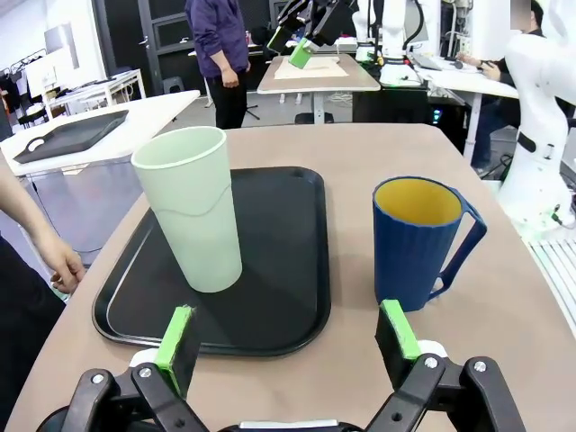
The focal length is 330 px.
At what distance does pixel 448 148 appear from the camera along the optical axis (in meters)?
0.599

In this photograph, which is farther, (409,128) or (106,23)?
(106,23)

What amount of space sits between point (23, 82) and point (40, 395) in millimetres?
4268

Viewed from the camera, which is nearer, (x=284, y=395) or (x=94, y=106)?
(x=284, y=395)

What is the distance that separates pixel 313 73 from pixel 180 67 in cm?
327.4

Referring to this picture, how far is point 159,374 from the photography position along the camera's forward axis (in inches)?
3.51

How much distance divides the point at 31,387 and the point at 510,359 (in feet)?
1.610

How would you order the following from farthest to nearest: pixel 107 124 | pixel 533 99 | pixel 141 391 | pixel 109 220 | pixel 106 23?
pixel 106 23 → pixel 109 220 → pixel 107 124 → pixel 533 99 → pixel 141 391

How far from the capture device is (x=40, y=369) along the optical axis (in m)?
0.259

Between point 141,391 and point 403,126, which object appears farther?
point 403,126

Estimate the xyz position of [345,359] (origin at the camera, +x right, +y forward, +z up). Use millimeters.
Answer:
(52, 271, -123)

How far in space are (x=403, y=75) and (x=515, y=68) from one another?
110.8 cm

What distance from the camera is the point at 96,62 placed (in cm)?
384.3

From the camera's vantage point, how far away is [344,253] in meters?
0.382

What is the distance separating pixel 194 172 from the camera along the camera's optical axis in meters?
0.249

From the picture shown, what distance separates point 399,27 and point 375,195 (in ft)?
4.943

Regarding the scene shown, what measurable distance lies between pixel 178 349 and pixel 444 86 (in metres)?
1.717

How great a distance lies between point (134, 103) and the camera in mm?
1182

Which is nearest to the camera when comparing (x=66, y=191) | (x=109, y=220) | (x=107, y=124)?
(x=107, y=124)

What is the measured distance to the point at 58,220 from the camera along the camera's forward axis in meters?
2.100

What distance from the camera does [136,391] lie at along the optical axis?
0.284 ft

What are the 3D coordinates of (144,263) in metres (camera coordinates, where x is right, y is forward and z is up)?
(-0.184, 0.390, -0.053)

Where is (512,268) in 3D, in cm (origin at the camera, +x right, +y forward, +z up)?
(27.6, 33.0, -5.7)
